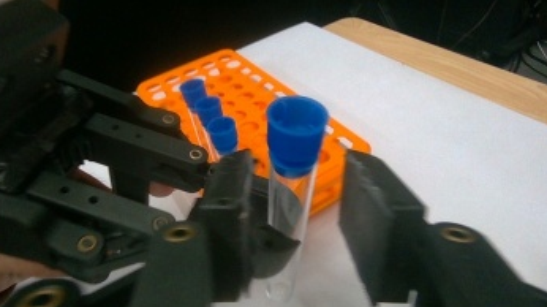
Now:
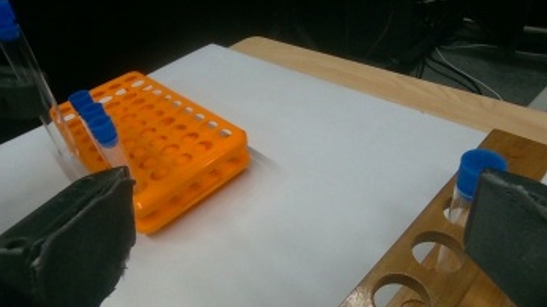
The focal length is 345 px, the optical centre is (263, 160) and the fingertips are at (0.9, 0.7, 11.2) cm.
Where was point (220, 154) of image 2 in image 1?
[341, 170]
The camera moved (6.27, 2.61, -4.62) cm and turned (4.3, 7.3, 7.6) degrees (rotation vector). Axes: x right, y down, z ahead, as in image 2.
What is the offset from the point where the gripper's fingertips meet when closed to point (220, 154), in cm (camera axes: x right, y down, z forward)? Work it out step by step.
In image 1: (341, 170)
Lens distortion: small
Without the rotation = (341, 170) rotated by (-4.3, -7.3, -7.6) degrees = (298, 188)
Disparity in x = 298 − 220 = 78 px
Pixels from centre = 298 − 263 = 35 px
Depth = (focal length × move right − pixels from centre × move ahead) / disparity = (345 × 6.27 − 35 × (-4.62)) / 78 = (2163.15 − (-161.7)) / 78 = 2324.85 / 78 = 29.8 cm
Right of the camera = (x − centre x) × depth / focal length = (220 − 263) × 29.8 / 345 = -3.7 cm
Down from the camera = (y − centre y) × depth / focal length = (154 − 160) × 29.8 / 345 = -0.5 cm
From the fingertips = (right, down, depth) − fingertips = (-3.7, -0.5, 29.8) − (0.9, 0.7, 11.2) = (-4.6, -1.2, 18.6) cm
If I closed now, would that point be between the fingertips? no
